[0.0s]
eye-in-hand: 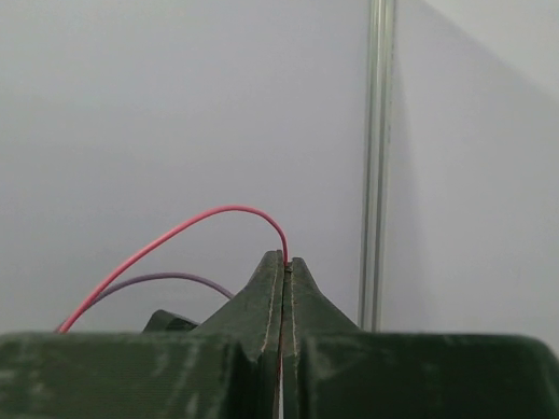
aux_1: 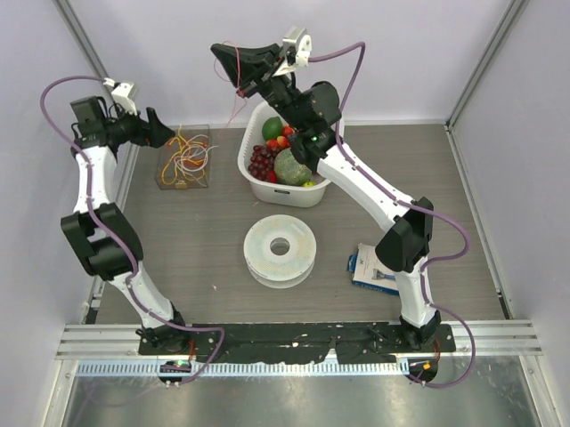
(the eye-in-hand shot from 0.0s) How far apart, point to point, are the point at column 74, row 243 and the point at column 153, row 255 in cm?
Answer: ~10.2 centimeters
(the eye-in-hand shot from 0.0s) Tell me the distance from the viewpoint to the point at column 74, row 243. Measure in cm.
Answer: ~55.9 centimeters
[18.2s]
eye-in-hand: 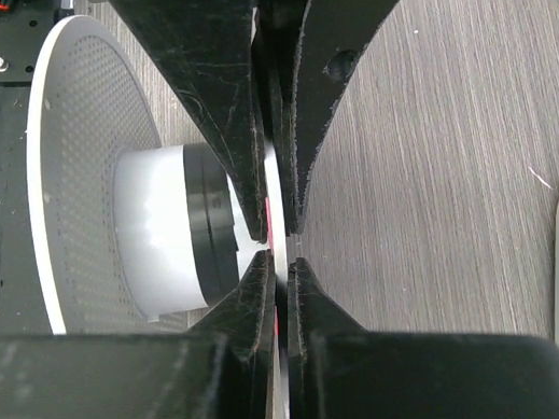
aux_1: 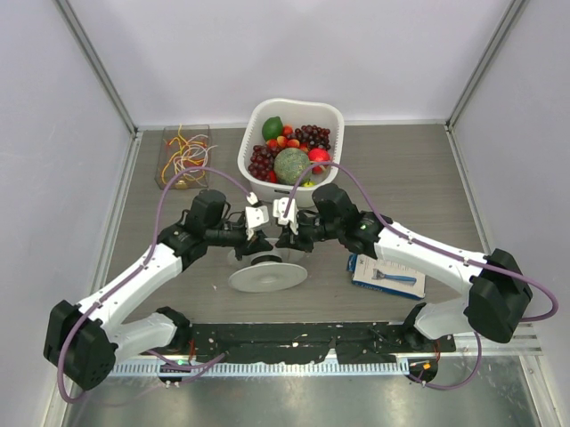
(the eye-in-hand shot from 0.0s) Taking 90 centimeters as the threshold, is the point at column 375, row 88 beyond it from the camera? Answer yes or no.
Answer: no
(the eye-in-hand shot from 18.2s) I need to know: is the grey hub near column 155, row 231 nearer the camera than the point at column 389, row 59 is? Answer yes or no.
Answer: yes
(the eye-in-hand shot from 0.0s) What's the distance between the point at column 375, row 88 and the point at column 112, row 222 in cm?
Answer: ~45.4 centimeters
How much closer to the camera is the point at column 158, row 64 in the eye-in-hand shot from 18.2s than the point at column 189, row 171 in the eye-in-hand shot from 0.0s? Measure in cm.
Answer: 52.6 centimeters
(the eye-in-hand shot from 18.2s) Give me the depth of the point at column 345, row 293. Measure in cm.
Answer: ~30.7 centimeters
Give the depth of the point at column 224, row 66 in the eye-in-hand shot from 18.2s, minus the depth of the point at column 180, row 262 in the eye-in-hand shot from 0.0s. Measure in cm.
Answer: -52.8 centimeters
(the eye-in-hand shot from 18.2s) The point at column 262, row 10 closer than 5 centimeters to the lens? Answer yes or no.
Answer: no
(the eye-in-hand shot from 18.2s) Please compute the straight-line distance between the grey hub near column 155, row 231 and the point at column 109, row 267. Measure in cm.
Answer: ~2.4 centimeters
